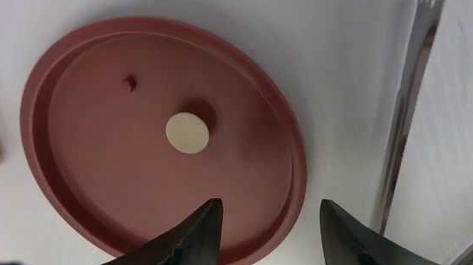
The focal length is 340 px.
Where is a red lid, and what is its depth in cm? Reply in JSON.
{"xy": [105, 90], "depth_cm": 15.6}
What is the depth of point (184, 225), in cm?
11.2
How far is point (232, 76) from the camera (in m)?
0.146
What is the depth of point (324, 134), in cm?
16.2
